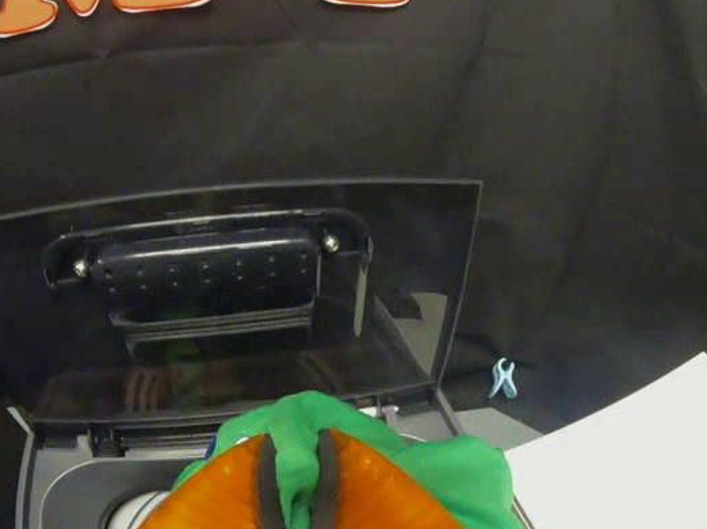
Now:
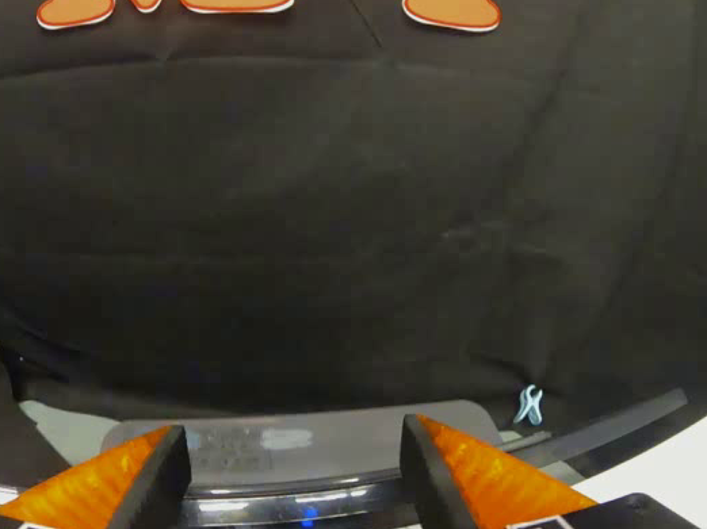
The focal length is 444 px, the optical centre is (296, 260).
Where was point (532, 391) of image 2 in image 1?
[504, 364]
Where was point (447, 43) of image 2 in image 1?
[361, 21]
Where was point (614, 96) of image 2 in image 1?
[537, 58]
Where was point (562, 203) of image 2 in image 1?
[499, 166]
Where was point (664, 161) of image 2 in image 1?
[599, 117]
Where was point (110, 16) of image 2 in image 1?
[53, 22]
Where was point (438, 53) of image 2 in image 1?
[353, 30]
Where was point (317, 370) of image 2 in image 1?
[278, 352]
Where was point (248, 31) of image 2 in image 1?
[176, 25]
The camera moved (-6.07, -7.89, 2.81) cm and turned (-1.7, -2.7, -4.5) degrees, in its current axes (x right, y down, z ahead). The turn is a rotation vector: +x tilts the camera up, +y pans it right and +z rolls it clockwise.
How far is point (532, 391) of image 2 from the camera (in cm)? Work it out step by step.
Same point in image 1: (504, 364)
Lens distortion: too large to triangulate
Depth ≈ 111.0 cm
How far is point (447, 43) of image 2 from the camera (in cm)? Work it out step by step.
Same point in image 1: (361, 21)
Lens distortion: too large to triangulate
Depth ≈ 58.6 cm
